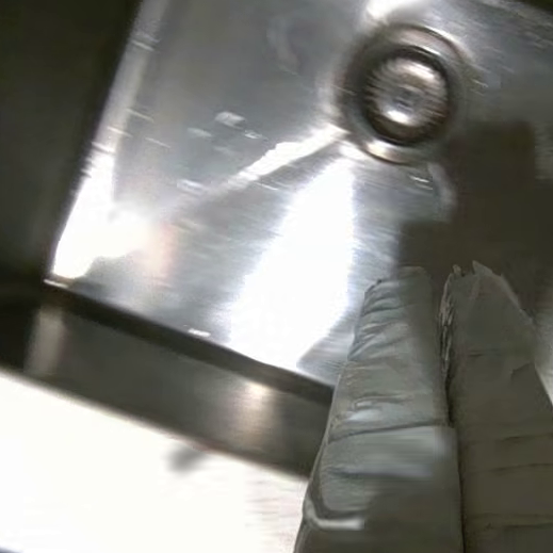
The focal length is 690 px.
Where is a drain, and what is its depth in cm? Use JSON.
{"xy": [400, 98], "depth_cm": 60.4}
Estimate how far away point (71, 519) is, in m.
0.399
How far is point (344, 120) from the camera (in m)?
0.605
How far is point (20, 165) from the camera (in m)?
0.492
